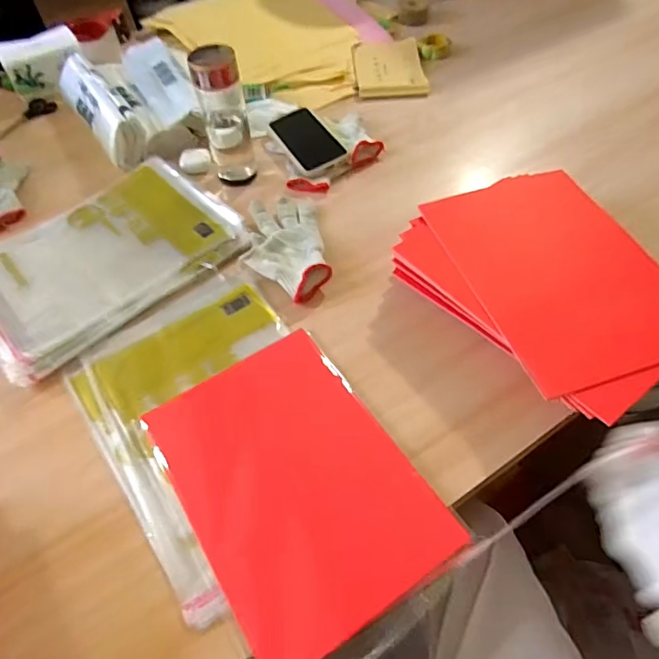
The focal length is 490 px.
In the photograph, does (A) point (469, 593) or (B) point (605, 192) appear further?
(B) point (605, 192)

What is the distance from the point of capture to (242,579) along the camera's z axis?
439 millimetres

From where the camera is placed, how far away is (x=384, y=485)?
1.597 feet

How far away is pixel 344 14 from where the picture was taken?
3.565 ft

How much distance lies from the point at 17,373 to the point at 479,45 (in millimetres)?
1049

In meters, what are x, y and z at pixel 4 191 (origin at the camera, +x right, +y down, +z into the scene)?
(-0.508, -0.215, 0.765)

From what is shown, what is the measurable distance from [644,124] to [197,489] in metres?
0.925

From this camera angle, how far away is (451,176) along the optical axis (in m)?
0.800

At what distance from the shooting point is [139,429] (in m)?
0.529

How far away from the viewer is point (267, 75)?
3.298 ft

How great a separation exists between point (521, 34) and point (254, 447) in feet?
3.453

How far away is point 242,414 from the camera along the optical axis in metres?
0.539

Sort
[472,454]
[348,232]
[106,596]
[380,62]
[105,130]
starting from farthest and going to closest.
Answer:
[380,62]
[105,130]
[348,232]
[472,454]
[106,596]

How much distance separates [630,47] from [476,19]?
1.075 ft

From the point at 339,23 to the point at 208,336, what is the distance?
2.674ft

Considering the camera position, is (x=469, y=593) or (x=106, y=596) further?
(x=469, y=593)

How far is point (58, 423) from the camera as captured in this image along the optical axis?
53.9 cm

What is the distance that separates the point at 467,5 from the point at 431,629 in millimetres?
1273

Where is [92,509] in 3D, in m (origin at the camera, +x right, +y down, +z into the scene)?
(-0.237, 0.180, 0.488)

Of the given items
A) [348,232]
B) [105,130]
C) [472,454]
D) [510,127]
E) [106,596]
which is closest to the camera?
[106,596]

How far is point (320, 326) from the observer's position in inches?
23.87

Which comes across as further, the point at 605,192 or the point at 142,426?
the point at 605,192

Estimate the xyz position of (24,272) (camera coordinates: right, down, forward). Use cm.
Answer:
(-41.2, -7.6, 66.0)
